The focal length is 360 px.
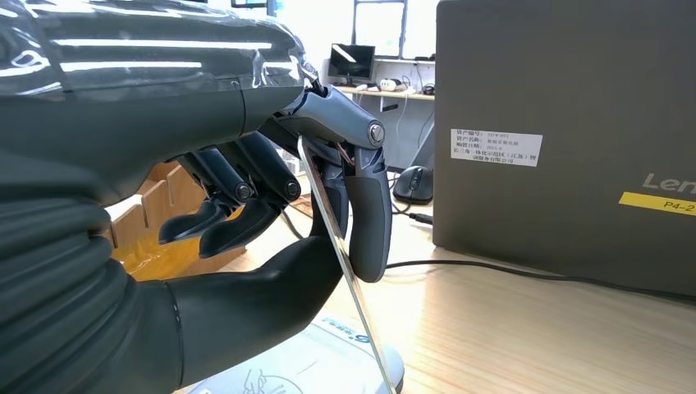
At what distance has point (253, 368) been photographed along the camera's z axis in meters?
0.169

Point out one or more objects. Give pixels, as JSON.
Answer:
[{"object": "ID card", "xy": [341, 247]}, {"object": "card reader", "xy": [328, 361]}]
